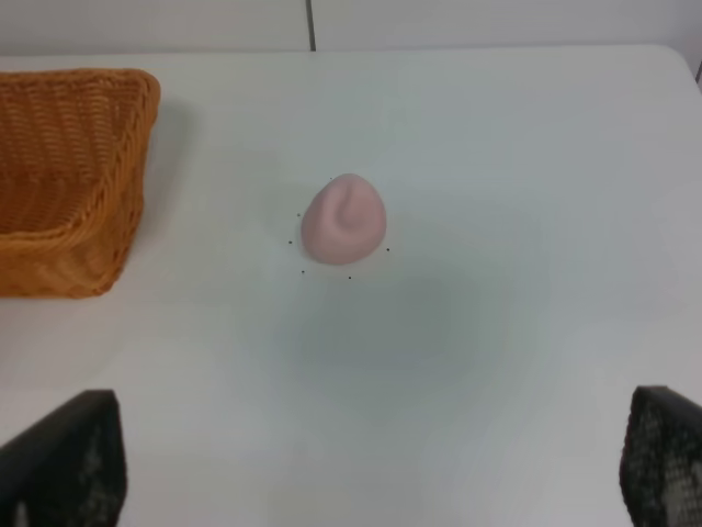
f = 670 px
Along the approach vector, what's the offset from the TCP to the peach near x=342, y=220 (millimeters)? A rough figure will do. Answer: 356 mm
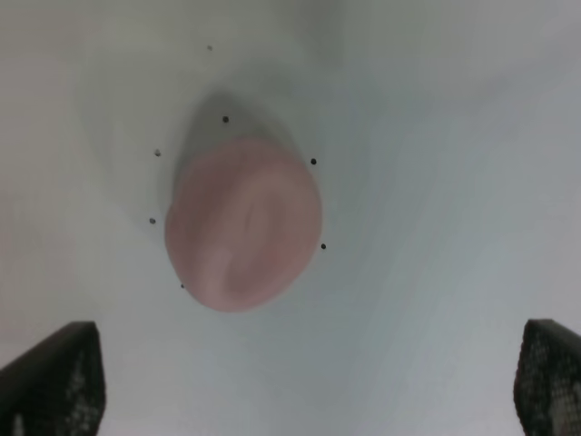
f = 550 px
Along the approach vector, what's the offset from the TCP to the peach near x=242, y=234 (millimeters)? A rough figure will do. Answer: 91 mm
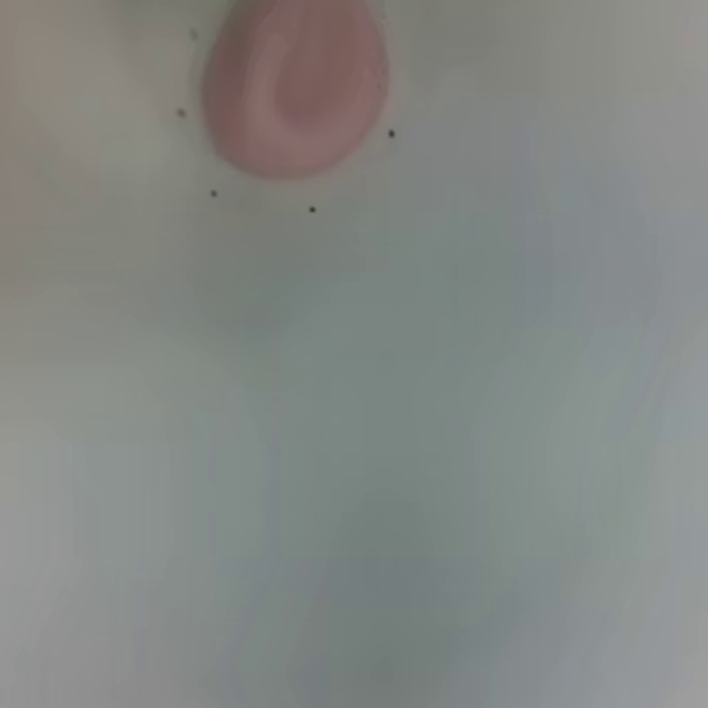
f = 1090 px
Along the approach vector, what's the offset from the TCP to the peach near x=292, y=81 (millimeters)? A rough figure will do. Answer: 278 mm
